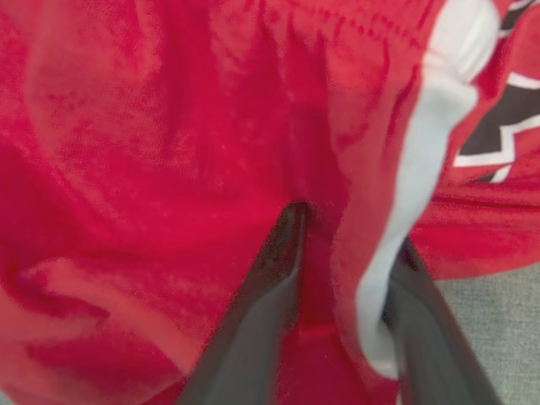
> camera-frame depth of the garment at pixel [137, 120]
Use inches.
4.5 inches
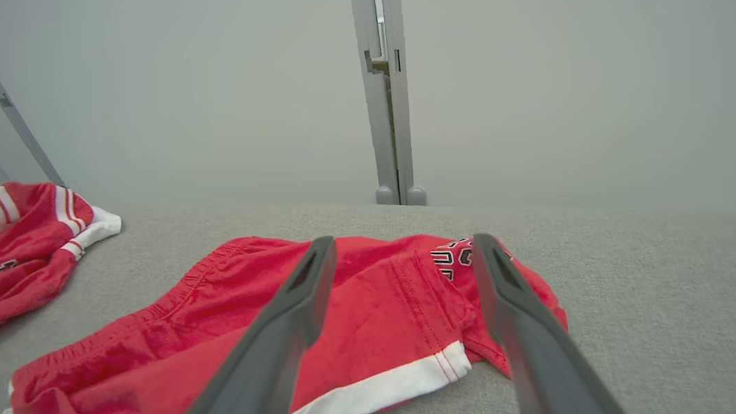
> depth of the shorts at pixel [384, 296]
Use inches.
8.7 inches
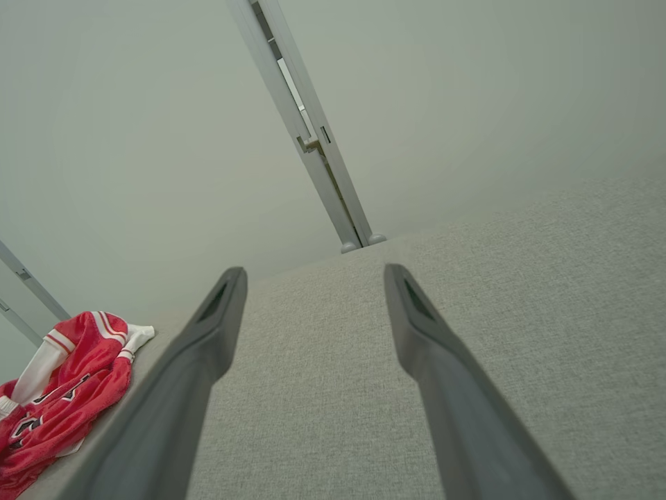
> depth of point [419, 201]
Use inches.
29.3 inches
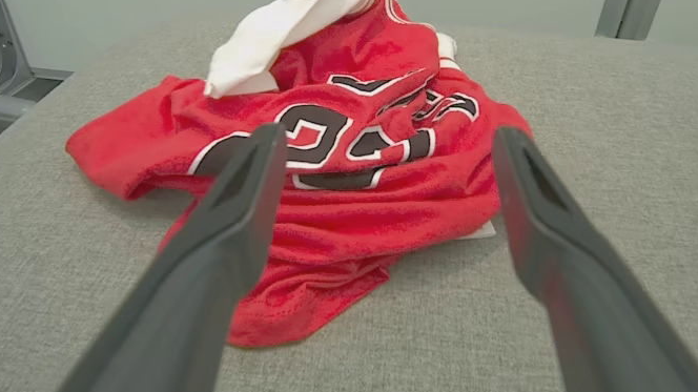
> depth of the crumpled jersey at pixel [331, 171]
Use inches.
8.8 inches
